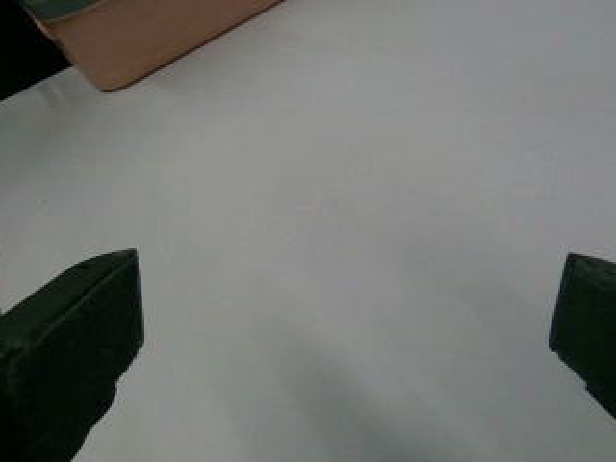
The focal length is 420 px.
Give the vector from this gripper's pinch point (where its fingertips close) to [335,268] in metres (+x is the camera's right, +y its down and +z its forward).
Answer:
(0.005, 0.011, 0.083)

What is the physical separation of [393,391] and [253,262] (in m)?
0.094

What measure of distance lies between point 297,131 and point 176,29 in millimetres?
215

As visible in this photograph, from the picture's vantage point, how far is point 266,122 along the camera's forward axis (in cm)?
29.8

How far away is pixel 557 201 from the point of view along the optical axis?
188 mm

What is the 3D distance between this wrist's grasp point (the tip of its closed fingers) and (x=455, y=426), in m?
0.075

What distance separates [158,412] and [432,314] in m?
0.118

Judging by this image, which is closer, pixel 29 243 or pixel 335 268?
pixel 335 268

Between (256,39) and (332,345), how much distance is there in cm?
33.6

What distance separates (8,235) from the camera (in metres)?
0.288

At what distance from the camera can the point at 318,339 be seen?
0.173 meters

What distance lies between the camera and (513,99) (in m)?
0.244

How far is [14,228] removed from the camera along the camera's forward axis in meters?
0.292

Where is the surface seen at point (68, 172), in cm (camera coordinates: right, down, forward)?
(-18.9, -4.6, 32.7)

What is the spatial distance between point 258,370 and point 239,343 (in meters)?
0.017

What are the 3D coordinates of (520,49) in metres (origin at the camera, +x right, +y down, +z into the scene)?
(0.142, -0.121, 0.278)

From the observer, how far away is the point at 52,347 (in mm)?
62

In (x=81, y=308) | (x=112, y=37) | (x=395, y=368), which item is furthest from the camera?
(x=112, y=37)

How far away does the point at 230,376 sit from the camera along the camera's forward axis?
0.172 metres

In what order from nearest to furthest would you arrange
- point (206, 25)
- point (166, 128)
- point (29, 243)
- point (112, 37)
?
point (29, 243) < point (166, 128) < point (112, 37) < point (206, 25)

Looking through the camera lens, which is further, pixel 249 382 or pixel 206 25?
pixel 206 25

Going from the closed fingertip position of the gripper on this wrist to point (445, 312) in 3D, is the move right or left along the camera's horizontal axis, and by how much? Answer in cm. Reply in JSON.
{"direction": "right", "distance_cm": 4.7}

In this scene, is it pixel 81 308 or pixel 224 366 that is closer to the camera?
pixel 81 308

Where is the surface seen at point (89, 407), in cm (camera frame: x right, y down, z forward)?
(-3.7, 3.0, 7.0)

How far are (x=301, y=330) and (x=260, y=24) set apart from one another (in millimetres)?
360

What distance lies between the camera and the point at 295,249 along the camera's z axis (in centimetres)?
21.0

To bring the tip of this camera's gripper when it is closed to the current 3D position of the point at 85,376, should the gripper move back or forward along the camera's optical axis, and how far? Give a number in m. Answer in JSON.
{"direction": "back", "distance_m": 0.043}
